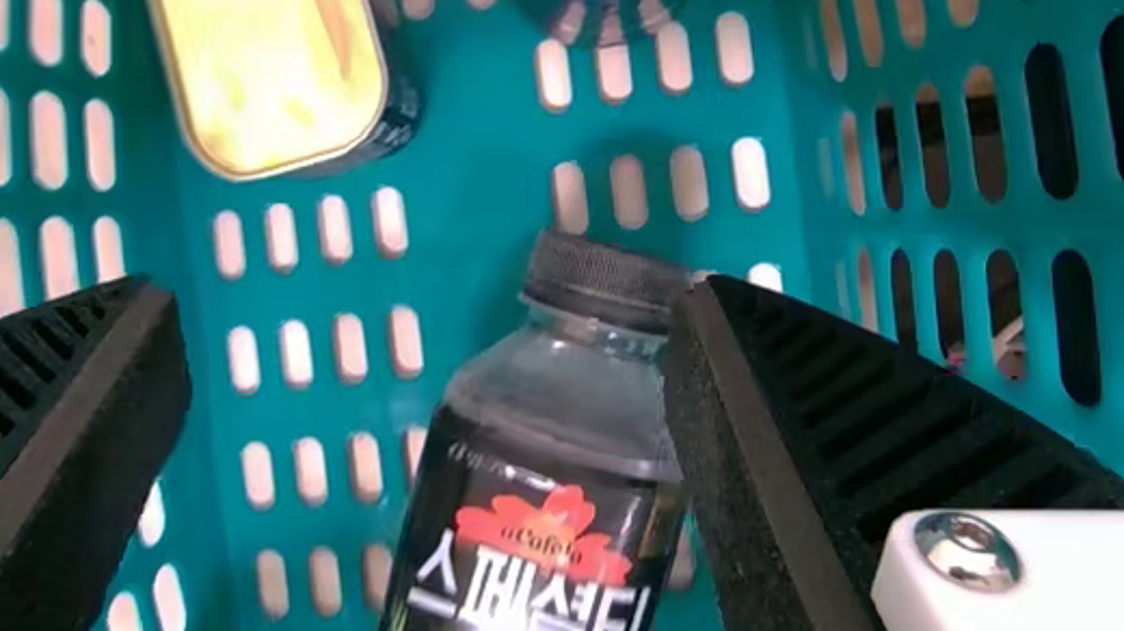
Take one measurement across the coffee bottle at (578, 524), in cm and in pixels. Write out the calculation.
True span ~ 6.2 cm
Edge pixels: (417, 482), (674, 549)
Apparent span = sqrt((674 - 417)**2 + (549 - 482)**2) = 266 px
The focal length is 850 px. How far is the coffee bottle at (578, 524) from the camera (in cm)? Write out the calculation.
Depth = focal length * true span / apparent span = 850 * 6.2 / 266 = 19.8 cm
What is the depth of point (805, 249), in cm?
24.5
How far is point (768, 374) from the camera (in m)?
0.10
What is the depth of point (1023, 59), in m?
0.14
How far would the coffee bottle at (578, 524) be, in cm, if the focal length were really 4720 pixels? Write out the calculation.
Depth = focal length * true span / apparent span = 4720 * 6.2 / 266 = 110.0 cm
